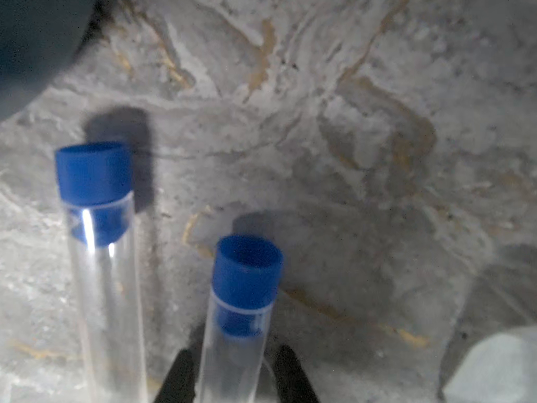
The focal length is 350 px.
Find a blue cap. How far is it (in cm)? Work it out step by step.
Position in the image: (95, 165)
Opposite edges: (57, 178), (131, 170)
Size in pixels = √((131 - 57)² + (178 - 170)²) = 74 px
Real size ≈ 1.5 cm
Distance from the camera = focal length · real size / size in pixels = 350 · 1.5 / 74 = 7.1 cm
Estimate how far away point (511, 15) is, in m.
0.071
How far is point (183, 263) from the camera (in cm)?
9.1
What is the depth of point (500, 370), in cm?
9.2
